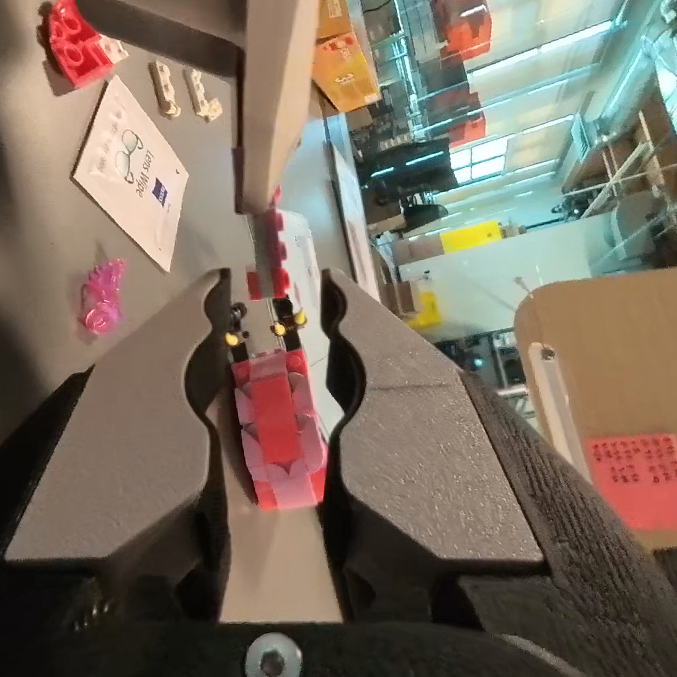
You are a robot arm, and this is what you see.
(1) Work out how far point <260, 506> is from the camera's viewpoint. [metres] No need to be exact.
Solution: 0.21 m or so.
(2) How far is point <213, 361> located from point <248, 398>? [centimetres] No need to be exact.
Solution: The distance is about 10 cm.
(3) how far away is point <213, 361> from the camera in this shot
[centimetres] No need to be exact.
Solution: I'd estimate 11 cm.
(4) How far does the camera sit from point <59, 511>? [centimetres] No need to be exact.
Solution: Around 7 cm.
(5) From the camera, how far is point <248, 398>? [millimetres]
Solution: Somewhere near 207 mm.
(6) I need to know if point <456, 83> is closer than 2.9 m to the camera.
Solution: No.
